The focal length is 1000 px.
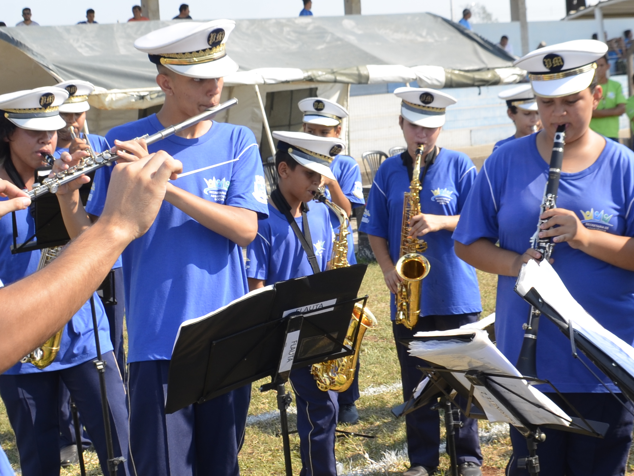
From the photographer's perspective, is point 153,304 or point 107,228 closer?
point 107,228

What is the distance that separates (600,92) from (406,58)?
24.9 ft

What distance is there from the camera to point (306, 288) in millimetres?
3749

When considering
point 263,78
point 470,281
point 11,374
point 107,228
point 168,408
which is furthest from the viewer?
point 263,78

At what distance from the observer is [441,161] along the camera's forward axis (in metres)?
6.71

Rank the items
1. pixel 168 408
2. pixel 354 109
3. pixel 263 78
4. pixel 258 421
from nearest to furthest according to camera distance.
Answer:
pixel 168 408, pixel 258 421, pixel 263 78, pixel 354 109

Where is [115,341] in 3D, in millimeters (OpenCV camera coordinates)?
(-1147, 586, 5859)

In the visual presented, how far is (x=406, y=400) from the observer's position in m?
7.11

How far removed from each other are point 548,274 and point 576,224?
65 centimetres

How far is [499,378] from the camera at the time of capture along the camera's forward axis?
3.42m

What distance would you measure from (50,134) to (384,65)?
9.58 meters

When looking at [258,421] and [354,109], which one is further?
[354,109]

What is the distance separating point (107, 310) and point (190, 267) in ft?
5.46

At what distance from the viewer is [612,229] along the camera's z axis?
4.11m

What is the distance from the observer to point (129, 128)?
4574 mm

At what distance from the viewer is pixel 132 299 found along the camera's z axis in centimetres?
416

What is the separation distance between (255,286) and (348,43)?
35.1ft

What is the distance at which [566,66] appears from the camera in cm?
417

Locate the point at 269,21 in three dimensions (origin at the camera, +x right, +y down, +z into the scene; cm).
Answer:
(-70, -327, 1503)

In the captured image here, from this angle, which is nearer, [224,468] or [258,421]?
[224,468]

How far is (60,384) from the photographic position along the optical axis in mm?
5352

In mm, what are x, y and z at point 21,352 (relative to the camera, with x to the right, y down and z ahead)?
(-543, 208, 1893)

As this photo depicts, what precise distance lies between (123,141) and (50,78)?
396 inches
